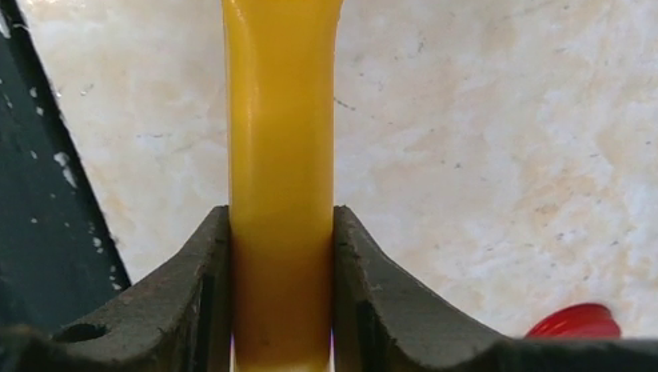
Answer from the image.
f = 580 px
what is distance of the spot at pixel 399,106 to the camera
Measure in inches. 9 in.
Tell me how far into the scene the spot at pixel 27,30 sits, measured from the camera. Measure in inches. 7 in.
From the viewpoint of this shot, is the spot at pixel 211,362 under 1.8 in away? No.
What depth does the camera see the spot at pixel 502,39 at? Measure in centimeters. 23 cm.
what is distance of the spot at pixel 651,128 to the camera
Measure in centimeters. 28 cm.
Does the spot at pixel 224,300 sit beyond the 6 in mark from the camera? No.
